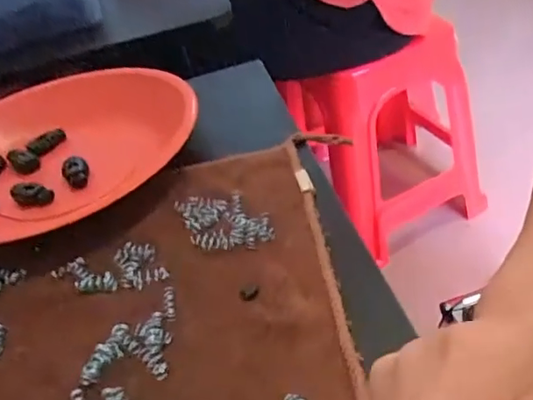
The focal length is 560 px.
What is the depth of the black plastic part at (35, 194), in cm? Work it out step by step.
Endpoints: (10, 194), (54, 194)
Actual size ~ 2.9 cm
Apparent size = 54 - 10 = 44 px
Depth = focal length * actual size / apparent size = 560 * 2.9 / 44 = 36.9 cm
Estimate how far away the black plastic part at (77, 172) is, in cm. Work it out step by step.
Endpoints: (76, 155), (76, 189)
Actual size ~ 2.3 cm
Apparent size = 189 - 155 = 34 px
Depth = focal length * actual size / apparent size = 560 * 2.3 / 34 = 37.9 cm
